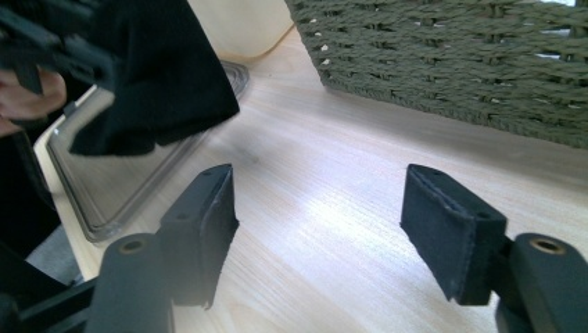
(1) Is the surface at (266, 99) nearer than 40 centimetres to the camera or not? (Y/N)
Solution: Y
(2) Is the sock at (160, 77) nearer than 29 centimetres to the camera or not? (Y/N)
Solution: Y
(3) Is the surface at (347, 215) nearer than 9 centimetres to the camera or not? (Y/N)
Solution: N
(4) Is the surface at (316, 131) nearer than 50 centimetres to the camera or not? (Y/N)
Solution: Y
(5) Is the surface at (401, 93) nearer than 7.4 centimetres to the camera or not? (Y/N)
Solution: N
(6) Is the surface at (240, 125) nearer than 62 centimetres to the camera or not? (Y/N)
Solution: Y
